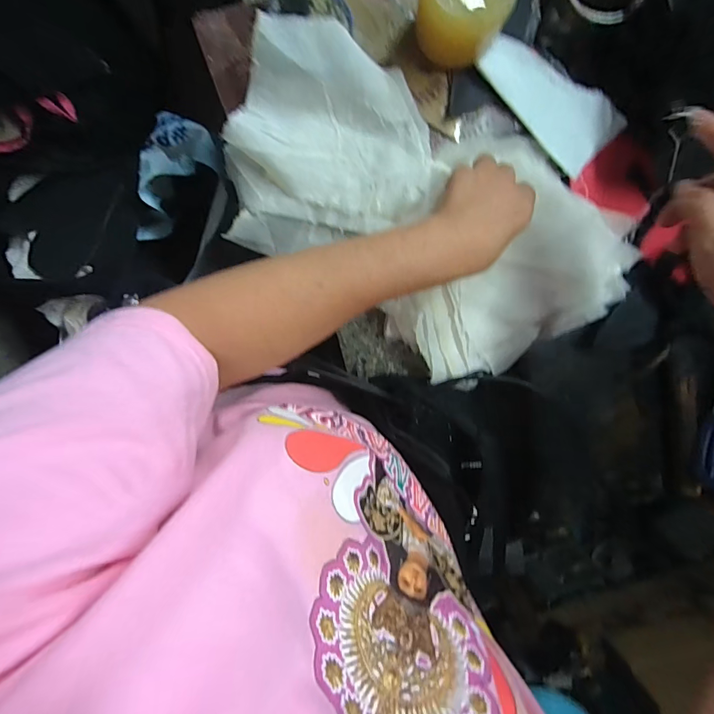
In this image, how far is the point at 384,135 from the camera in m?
0.366

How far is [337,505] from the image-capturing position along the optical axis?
9.41 inches

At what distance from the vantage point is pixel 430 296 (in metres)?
0.388

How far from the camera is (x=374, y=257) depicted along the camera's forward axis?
288 millimetres

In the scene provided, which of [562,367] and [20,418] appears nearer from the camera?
[20,418]

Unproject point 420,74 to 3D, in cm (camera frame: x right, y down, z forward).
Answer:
(6.0, -26.8, 36.8)

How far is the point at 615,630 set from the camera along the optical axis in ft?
2.633

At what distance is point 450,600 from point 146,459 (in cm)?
18.6

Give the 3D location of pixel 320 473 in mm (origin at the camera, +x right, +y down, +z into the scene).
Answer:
(-20, 66, 241)

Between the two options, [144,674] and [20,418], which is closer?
[144,674]

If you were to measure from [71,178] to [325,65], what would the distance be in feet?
1.427

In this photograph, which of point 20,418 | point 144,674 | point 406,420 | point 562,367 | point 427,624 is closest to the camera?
point 144,674

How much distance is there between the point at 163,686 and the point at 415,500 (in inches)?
8.53

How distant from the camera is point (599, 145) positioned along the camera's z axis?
0.402 m

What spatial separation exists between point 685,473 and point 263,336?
0.505 meters

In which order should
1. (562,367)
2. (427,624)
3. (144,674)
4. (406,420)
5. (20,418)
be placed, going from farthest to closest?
(562,367) → (406,420) → (427,624) → (20,418) → (144,674)

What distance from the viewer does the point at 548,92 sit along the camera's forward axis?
378 mm

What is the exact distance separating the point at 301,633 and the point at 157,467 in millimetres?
96

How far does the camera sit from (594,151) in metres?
0.403

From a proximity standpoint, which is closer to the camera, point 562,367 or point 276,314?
point 276,314

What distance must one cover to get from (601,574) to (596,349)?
2.420 ft

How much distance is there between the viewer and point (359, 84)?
340mm

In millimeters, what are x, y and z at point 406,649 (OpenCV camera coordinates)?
(25, 146, 216)
